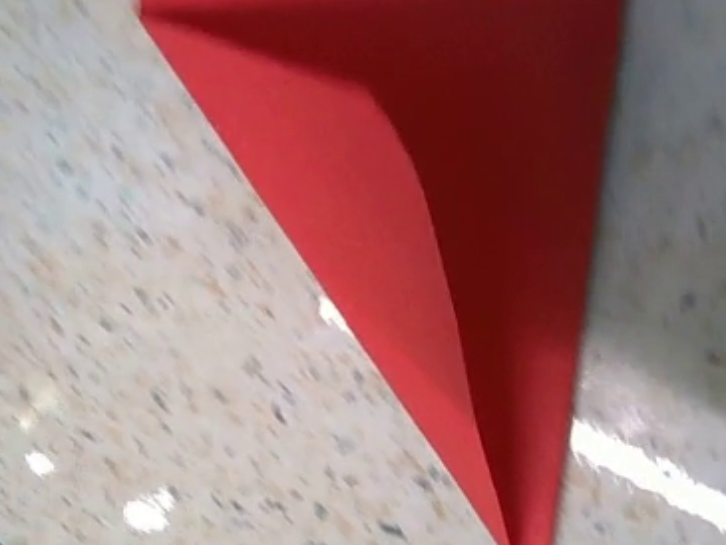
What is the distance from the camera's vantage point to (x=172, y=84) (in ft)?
0.541

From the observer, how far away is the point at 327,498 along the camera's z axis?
16.3 cm

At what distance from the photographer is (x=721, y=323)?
4.40 inches

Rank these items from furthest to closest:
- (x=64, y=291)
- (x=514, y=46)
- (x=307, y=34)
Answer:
1. (x=64, y=291)
2. (x=307, y=34)
3. (x=514, y=46)

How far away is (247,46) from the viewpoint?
0.151 meters

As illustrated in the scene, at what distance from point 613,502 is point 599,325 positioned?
30 mm

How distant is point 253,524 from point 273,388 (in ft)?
0.119

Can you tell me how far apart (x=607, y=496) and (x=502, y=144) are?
0.060 metres

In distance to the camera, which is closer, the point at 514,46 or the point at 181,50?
the point at 514,46

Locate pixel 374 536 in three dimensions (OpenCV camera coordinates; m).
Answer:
(0.002, 0.054, 0.157)

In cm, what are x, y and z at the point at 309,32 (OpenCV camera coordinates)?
(-1.0, -4.3, 14.2)

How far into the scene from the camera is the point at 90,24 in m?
0.176

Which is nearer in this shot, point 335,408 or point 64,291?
point 335,408

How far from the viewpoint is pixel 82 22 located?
17.7 cm

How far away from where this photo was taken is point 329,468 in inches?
6.34

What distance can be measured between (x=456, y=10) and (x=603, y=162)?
0.034 metres

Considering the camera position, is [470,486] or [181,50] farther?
[181,50]

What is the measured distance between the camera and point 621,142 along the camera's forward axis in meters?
0.115

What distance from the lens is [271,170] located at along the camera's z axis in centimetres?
15.3

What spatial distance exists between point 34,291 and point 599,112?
15.7cm

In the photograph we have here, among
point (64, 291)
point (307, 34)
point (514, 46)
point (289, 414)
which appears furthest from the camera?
point (64, 291)

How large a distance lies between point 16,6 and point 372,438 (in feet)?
0.438

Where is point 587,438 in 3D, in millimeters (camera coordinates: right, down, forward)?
(37, 27, 127)
